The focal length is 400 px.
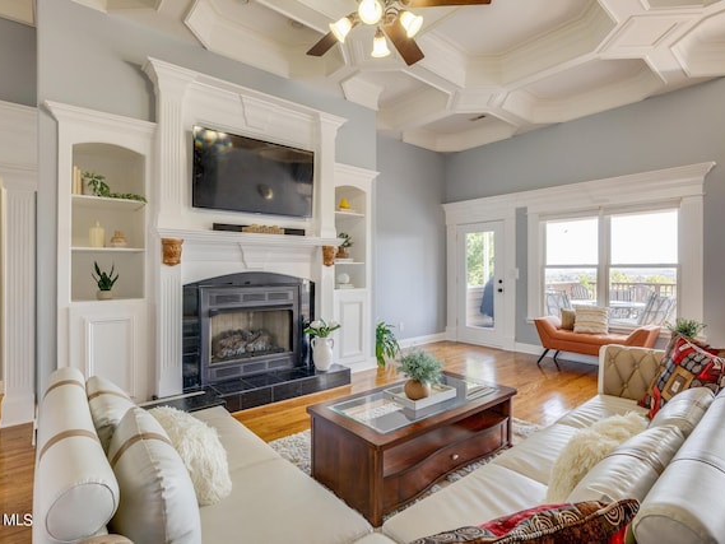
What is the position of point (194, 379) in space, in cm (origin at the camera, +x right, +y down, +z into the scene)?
(-152, 97, 364)

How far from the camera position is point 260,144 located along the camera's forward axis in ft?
13.2

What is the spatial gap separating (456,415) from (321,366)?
2168 mm

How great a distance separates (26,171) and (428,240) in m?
5.16

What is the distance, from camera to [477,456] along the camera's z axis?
2.43 meters

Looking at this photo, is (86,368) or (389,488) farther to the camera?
(86,368)

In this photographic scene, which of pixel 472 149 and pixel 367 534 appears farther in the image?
pixel 472 149

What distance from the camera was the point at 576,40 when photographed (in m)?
3.81

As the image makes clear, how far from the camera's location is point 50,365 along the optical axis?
3.07 metres

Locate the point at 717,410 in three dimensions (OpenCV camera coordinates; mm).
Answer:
(1091, 426, 1179)

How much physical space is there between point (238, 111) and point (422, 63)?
6.27 ft

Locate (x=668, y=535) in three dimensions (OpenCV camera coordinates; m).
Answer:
(0.52, 0.45, 0.66)

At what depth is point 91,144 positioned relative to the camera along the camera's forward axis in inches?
131

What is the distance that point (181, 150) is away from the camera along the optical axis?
3.58 m

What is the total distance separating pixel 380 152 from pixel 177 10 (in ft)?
10.9

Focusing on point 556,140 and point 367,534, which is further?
point 556,140

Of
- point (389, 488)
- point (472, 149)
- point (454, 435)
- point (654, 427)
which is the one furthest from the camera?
point (472, 149)

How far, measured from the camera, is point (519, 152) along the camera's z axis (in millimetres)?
5935

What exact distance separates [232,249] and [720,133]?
529cm

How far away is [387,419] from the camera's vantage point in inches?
84.6

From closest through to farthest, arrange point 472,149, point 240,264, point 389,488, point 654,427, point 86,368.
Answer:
point 654,427 < point 389,488 < point 86,368 < point 240,264 < point 472,149

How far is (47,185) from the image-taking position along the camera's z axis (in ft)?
10.1

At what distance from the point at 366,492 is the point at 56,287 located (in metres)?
2.78
